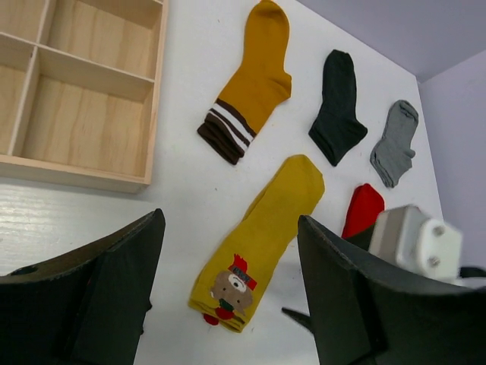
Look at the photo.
If the robot picked up the red sock at 367,204, it would carry it to the wooden tray at 81,60 by moving it to the left in the frame.
Compared with the red sock at 367,204, the wooden tray at 81,60 is, in distance from the camera, closer.
Toward the wooden tray at 81,60, the red sock at 367,204 must move in the image in this vertical direction: up.
